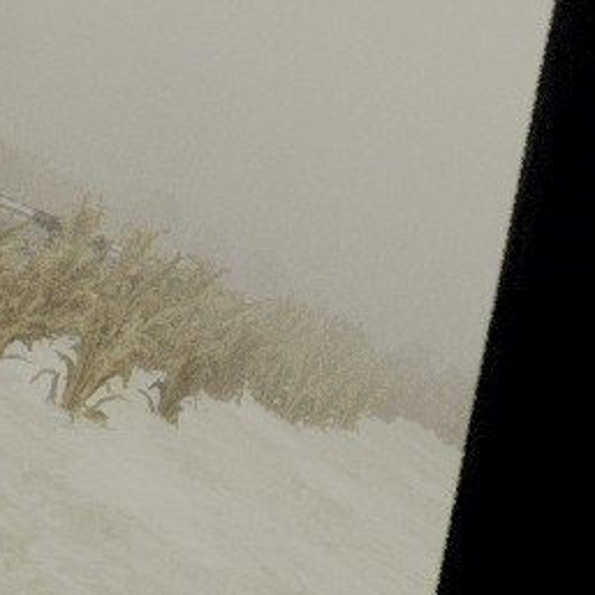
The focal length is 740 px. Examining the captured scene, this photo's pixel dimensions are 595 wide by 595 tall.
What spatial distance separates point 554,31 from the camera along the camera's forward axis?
0.73 metres

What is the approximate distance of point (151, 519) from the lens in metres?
7.59

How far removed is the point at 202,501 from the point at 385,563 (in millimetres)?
3298

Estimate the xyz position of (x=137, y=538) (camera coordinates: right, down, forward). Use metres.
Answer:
(-1.55, 2.30, 6.99)

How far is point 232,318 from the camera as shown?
47.6 ft

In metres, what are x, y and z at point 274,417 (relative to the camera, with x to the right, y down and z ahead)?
(-0.53, 2.27, 14.15)

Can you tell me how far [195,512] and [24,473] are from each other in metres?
2.32

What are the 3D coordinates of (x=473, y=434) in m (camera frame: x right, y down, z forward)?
(0.15, 0.12, 0.68)

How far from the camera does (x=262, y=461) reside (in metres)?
12.6

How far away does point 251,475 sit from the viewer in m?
11.3

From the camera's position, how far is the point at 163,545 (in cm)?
717

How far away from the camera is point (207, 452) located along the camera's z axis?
11.2 meters

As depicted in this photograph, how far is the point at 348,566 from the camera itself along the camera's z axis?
32.4 feet

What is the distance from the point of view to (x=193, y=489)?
9.22m

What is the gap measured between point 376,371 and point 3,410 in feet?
61.0
